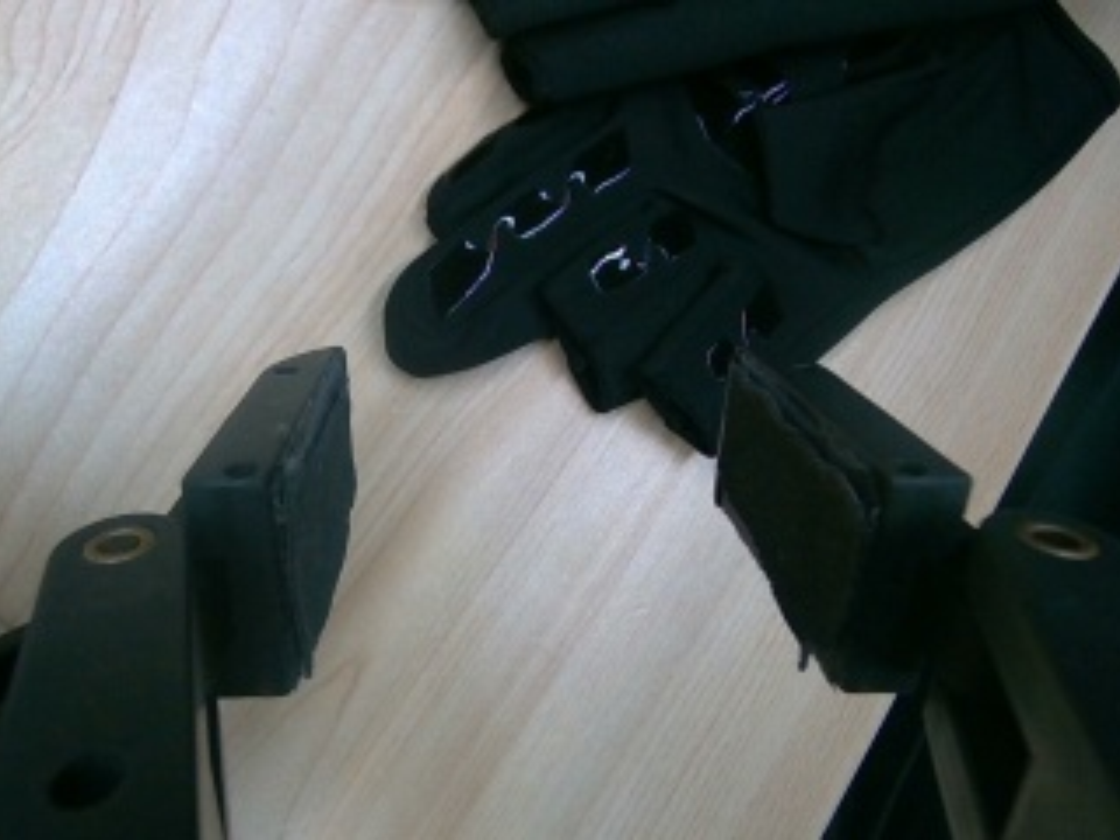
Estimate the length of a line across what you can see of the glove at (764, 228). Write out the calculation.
Real size: about 8.2 cm
Endpoints: (649, 85), (846, 331)
Size in the image = sqrt((846 - 649)^2 + (331 - 85)^2) = 315 px
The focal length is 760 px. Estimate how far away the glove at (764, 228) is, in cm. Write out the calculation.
Distance from the camera = focal length * real size / size in the image = 760 * 8.2 / 315 = 19.8 cm
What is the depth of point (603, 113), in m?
0.191
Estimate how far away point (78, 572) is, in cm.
7.1
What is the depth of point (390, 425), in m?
0.184
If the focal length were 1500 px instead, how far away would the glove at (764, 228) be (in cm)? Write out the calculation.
Distance from the camera = focal length * real size / size in the image = 1500 * 8.2 / 315 = 39.0 cm
